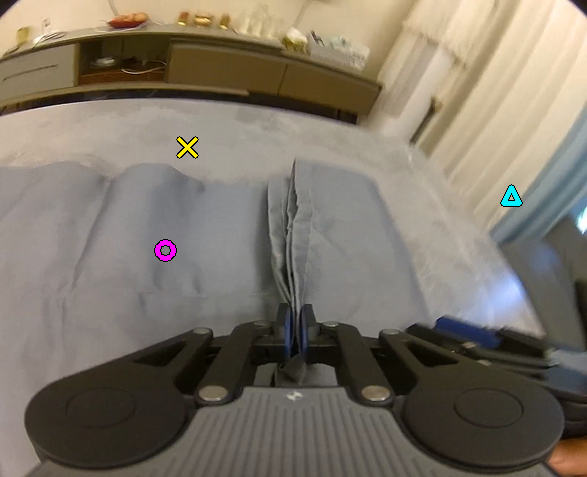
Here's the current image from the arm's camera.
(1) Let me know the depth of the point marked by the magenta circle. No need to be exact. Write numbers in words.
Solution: Eighteen centimetres.
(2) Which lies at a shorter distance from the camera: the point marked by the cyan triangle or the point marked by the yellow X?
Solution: The point marked by the yellow X.
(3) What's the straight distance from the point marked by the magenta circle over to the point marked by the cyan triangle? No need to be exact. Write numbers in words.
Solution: One hundred fifty-nine centimetres.
